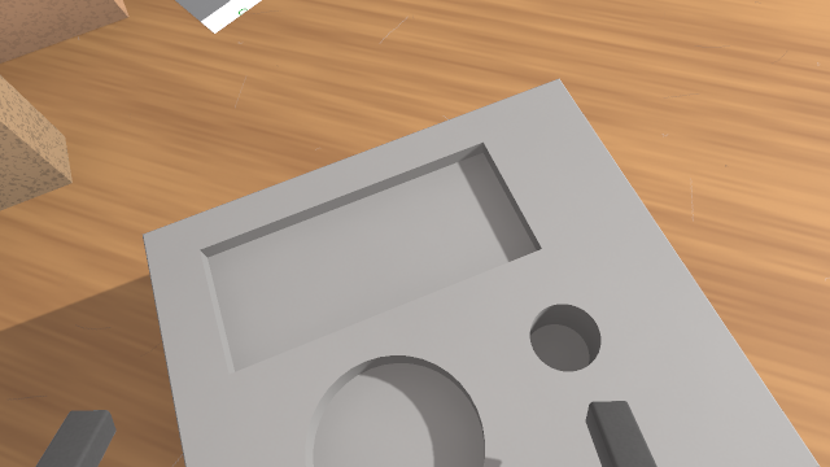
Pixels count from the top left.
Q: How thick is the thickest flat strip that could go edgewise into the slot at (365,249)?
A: 44 mm.
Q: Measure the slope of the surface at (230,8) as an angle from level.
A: 0°.
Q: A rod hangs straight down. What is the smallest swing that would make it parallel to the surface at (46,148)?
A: 0°.
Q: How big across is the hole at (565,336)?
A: 20 mm.
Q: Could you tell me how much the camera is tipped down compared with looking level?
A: 63°.
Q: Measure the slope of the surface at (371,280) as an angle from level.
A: 0°.
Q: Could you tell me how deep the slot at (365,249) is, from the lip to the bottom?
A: 6 mm.
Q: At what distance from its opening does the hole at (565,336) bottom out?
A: 19 mm.
